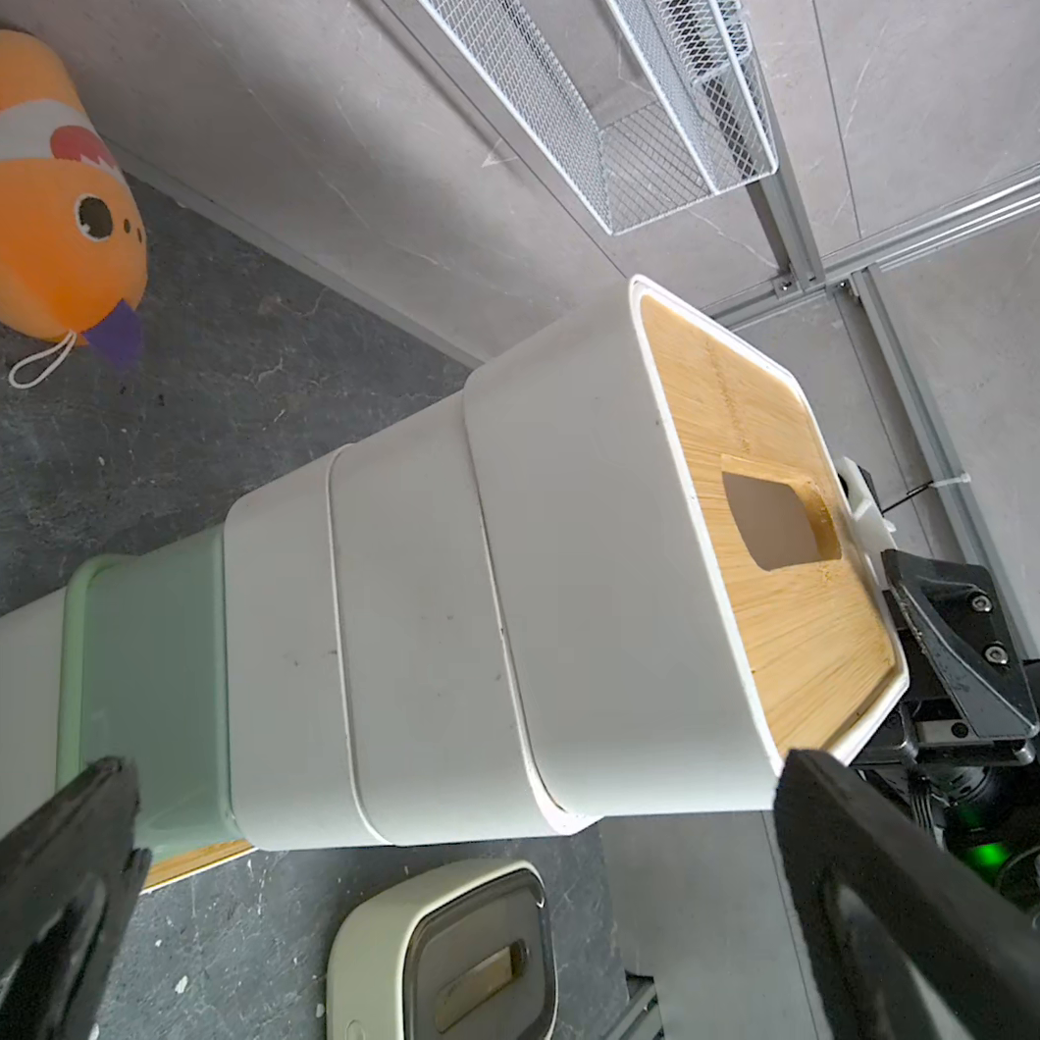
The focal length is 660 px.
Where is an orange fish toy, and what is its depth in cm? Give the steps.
Position in the image: (42, 220)
Edges: (17, 32), (60, 358)
Span in the image = √((60 − 17)² + (358 − 32)²) = 329 px
Actual span ≈ 18.6 cm
Depth = focal length × actual span ÷ span in the image = 660 × 18.6 ÷ 329 = 37.3 cm
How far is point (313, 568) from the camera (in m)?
0.22
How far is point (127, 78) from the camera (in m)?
0.49
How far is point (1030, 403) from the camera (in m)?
0.72
